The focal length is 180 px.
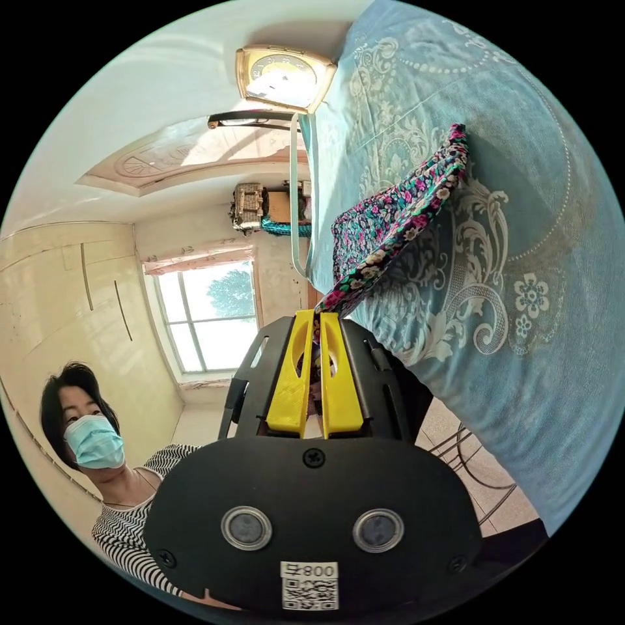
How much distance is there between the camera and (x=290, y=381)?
0.241 feet

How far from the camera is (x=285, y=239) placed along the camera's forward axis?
2644mm

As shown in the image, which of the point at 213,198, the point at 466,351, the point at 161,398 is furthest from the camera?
the point at 161,398

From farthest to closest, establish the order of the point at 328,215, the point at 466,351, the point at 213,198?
the point at 213,198, the point at 328,215, the point at 466,351

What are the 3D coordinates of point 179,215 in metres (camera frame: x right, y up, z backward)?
(-2.085, 1.564, -2.079)

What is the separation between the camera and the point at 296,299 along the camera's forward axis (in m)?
3.088

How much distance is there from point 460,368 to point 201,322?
3657 mm

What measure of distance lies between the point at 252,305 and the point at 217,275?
0.794 m

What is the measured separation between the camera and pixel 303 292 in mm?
3029

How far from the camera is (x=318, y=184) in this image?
619mm

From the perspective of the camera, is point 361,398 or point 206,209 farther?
point 206,209

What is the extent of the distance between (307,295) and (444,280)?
2876 millimetres

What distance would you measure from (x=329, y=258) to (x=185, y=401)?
4453mm

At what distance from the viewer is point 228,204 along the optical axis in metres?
2.216

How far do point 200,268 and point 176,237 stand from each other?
67.0 centimetres

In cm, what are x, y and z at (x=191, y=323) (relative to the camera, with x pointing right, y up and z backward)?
(-234.0, -11.0, -298.0)

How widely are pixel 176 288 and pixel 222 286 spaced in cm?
92.8

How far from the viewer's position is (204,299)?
2860mm

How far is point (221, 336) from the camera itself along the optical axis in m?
3.215

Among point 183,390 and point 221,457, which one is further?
point 183,390

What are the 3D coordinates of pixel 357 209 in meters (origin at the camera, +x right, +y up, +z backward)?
(0.084, 0.215, -0.320)

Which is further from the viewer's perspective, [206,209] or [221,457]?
[206,209]

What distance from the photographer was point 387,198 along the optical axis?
23.1cm
